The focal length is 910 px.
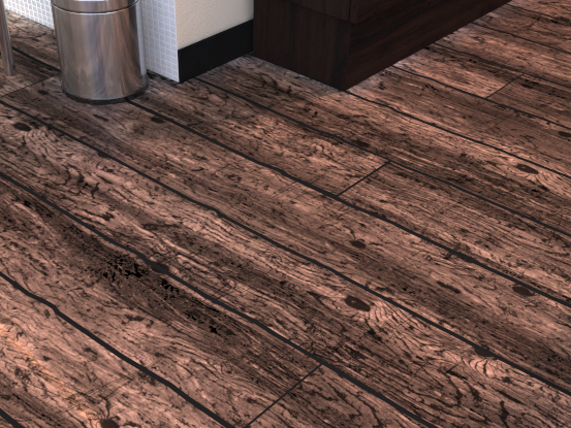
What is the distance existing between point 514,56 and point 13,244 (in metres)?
1.51

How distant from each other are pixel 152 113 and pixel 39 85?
34cm

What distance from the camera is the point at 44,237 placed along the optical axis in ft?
5.97

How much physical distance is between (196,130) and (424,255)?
678mm

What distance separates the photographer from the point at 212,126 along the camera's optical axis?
86.8 inches

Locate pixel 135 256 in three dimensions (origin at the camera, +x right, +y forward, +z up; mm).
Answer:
(-291, 1780, -82)

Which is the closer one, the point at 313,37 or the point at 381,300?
the point at 381,300

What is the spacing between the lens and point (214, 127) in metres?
2.20

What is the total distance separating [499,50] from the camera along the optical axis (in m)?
2.62

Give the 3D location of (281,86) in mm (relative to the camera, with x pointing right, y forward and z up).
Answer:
(-11, 2393, 336)

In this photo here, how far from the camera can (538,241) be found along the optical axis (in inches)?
73.1

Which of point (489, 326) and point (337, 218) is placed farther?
point (337, 218)

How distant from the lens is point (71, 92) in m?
2.29

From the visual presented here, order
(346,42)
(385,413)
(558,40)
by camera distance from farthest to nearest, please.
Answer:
(558,40) > (346,42) > (385,413)

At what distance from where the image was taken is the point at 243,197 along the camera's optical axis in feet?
6.42

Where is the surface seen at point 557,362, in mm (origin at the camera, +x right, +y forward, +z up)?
(466, 1578, -255)

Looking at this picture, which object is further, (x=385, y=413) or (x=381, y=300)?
(x=381, y=300)

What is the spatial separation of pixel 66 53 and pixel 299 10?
1.96ft

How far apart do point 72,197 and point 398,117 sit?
83 centimetres

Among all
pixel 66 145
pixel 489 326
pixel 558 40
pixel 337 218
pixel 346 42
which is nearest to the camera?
pixel 489 326

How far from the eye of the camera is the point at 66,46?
86.7 inches

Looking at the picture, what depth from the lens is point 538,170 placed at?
2.08 m

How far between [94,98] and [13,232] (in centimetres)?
55
